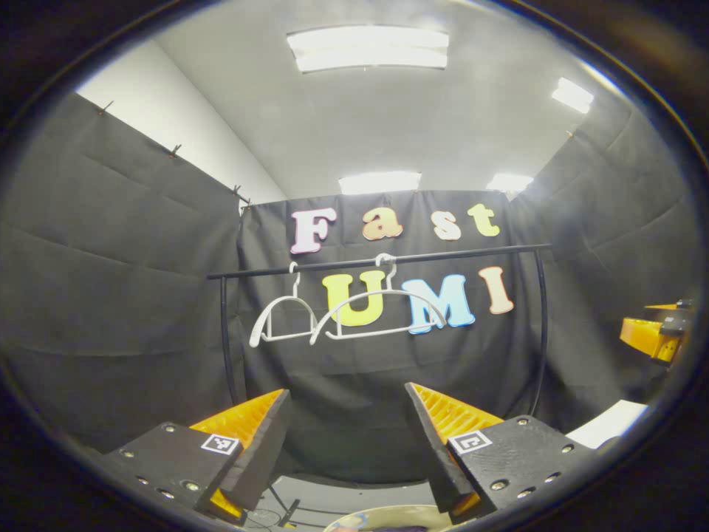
how far is the black rail near x=428, y=257 from point x=329, y=280 in real life
Use a full sentence.
Answer:
Going straight from point x=329, y=280 to the black rail near x=428, y=257 covers 2.5 feet.
Which sits in front relative to the camera, point x=232, y=426 or the black rail near x=428, y=257? Use a full sentence.
Answer:
Out of point x=232, y=426 and the black rail near x=428, y=257, closest to the camera is point x=232, y=426.
What is the distance between the camera and point x=444, y=150? Use a full sentence.
Answer:
The z-distance from the camera to point x=444, y=150 is 7.6 feet.
So how far away from us is point x=329, y=280 in this picture? Use a full sentence.
Answer:
Relative to the camera, point x=329, y=280 sits at a depth of 4.1 feet.
How far is point x=404, y=302 from me, looking through this camera? Use a full sentence.
Answer:
The range from the camera to point x=404, y=302 is 3.7 feet.
